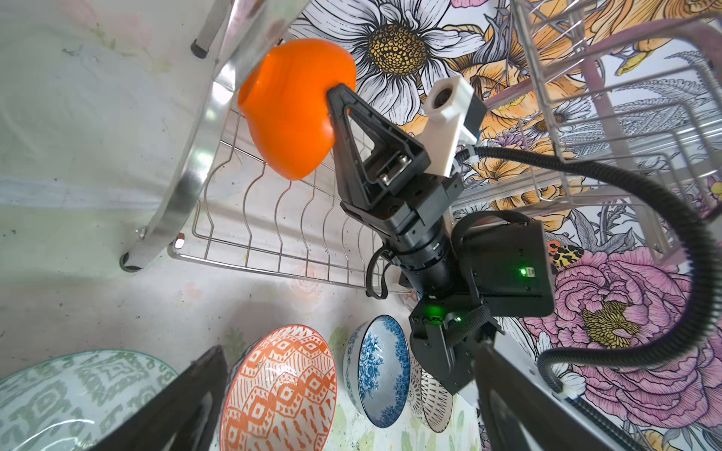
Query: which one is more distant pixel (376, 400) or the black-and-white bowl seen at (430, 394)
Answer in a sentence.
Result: The more distant is the black-and-white bowl seen at (430, 394).
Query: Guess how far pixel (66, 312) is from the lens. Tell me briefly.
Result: 17.4 cm.
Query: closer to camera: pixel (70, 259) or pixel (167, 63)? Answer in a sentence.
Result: Pixel (70, 259) is closer to the camera.
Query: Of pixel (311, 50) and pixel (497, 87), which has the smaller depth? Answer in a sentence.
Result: Pixel (311, 50) is closer.
